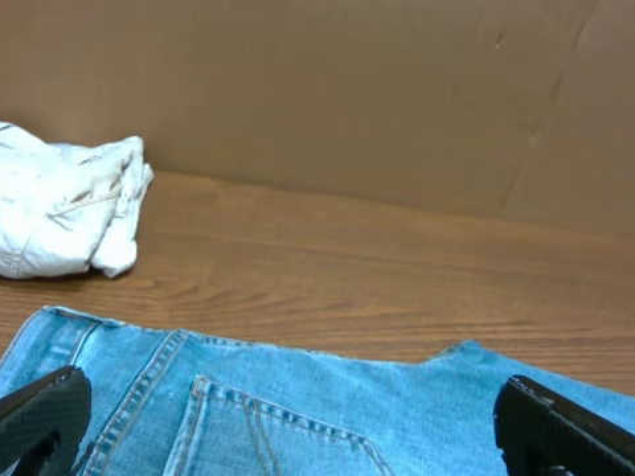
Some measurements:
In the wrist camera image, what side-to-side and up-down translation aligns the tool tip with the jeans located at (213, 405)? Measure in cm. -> That's 5.3 cm left and 14.1 cm down.
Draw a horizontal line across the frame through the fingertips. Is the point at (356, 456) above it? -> No.
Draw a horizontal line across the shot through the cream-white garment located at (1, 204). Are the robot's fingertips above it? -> No.
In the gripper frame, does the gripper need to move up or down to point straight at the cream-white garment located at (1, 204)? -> The gripper should go down.
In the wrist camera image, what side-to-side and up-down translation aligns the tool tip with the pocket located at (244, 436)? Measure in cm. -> That's 3.2 cm left and 14.5 cm down.
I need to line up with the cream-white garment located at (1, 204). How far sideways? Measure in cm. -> 25.1 cm left or so.
